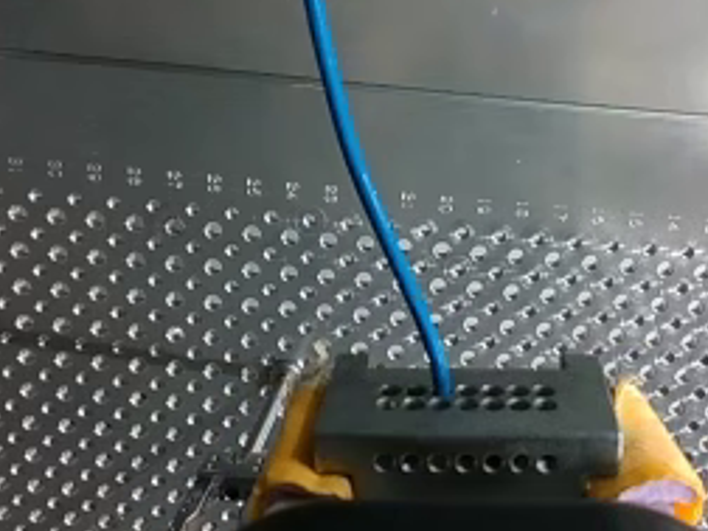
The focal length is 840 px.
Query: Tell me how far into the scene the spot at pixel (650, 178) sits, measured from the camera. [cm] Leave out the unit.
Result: 42.2
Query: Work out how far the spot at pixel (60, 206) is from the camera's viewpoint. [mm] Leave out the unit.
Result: 460
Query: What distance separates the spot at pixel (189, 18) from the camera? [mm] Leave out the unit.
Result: 427
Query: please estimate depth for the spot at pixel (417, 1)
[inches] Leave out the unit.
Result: 16.2
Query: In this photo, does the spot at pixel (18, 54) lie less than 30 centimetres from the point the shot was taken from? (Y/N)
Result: N
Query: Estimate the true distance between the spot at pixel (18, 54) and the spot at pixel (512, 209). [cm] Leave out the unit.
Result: 25.7
